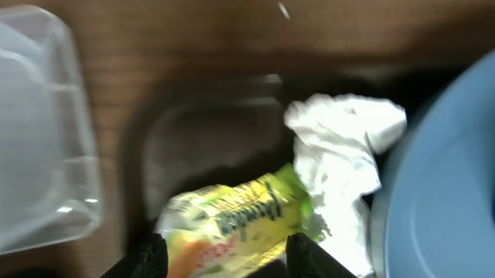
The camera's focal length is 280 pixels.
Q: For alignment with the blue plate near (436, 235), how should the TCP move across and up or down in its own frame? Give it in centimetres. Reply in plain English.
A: Aligning the claw with the blue plate near (436, 235) in the tool frame takes 13.0 centimetres to the right and 5.2 centimetres down.
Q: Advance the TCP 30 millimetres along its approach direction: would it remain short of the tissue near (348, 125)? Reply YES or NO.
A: YES
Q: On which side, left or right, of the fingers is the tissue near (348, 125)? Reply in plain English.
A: Relative to the gripper, the tissue near (348, 125) is on the right.
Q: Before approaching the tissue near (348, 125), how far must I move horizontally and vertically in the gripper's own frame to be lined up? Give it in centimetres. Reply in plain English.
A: The alignment correction needed for the tissue near (348, 125) in the gripper's frame is 6.0 centimetres to the right and 2.2 centimetres up.
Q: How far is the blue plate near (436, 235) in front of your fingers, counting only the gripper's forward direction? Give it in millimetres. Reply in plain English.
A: The approach depth from the fingertips to the blue plate near (436, 235) is about 60 millimetres.
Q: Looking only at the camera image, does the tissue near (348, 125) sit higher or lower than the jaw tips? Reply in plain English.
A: In the camera image, the tissue near (348, 125) appears higher than the jaw tips.
